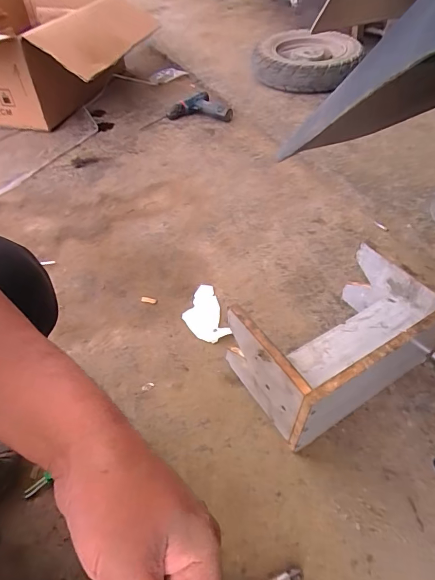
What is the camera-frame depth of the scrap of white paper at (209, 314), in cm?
75.4
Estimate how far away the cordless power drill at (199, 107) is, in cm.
133.3
